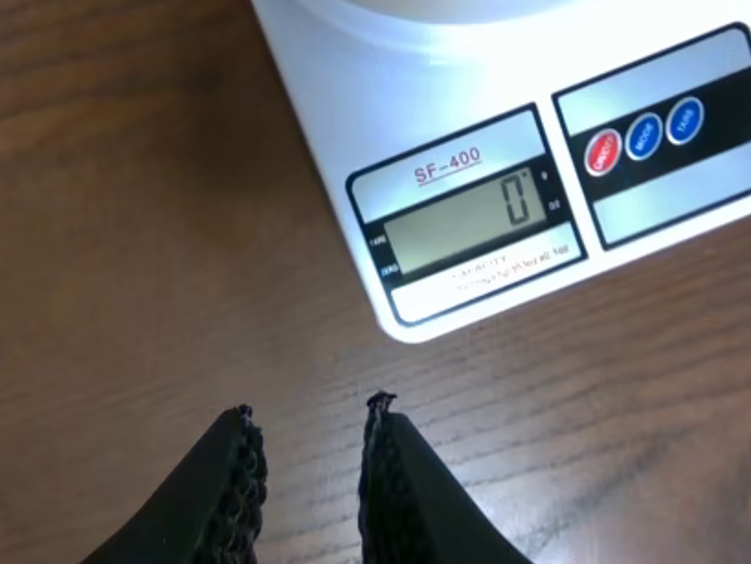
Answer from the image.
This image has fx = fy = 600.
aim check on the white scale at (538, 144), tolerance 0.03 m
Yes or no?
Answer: no
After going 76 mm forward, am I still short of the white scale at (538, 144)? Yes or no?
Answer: yes
